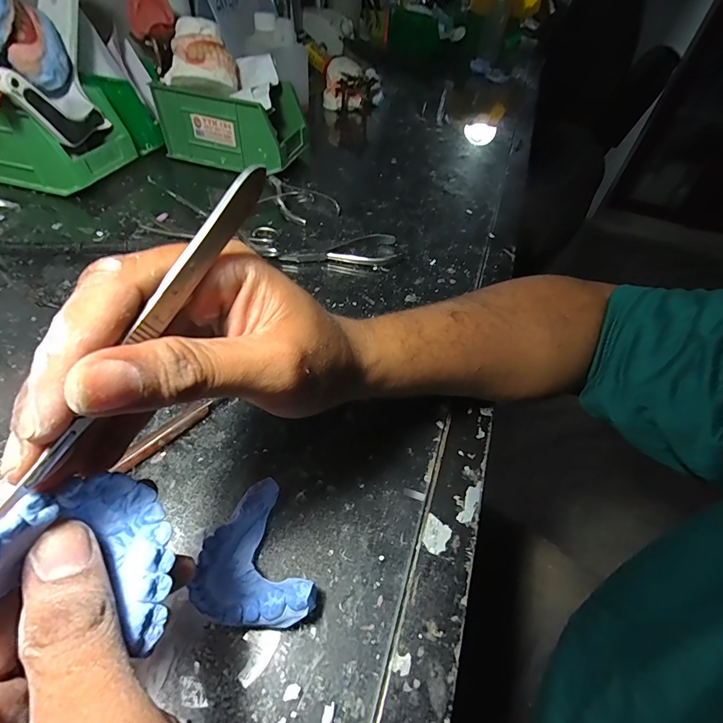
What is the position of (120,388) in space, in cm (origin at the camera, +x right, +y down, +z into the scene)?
(-6.6, 0.7, 10.6)

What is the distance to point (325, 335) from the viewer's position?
0.166 m

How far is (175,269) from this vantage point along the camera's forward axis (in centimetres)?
12.4

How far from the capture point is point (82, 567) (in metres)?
0.115

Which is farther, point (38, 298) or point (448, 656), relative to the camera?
point (38, 298)

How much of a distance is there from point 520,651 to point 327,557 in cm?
29.8

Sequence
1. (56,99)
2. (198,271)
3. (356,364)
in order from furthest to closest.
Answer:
(56,99), (356,364), (198,271)

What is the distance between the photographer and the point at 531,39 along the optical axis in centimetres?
148.4

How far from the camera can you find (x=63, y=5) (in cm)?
41.4

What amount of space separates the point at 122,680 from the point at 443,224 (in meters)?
0.472

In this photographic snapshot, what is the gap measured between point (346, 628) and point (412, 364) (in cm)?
14.0

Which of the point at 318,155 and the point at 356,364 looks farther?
the point at 318,155

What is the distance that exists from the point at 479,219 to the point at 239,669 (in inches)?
19.16

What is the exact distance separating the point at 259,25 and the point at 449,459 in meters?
0.737

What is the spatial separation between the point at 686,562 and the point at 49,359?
0.335 metres

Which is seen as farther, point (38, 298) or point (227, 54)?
point (227, 54)

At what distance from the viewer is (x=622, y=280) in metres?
2.078

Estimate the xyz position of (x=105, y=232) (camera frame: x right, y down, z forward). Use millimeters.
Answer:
(-270, -136, 406)

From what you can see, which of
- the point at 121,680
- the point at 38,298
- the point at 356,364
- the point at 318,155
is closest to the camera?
the point at 121,680

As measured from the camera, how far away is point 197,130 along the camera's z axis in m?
0.499

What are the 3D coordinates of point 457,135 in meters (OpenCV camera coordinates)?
(0.168, -0.395, 0.677)

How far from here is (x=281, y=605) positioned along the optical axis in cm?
18.5

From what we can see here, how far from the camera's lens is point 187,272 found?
5.05 inches
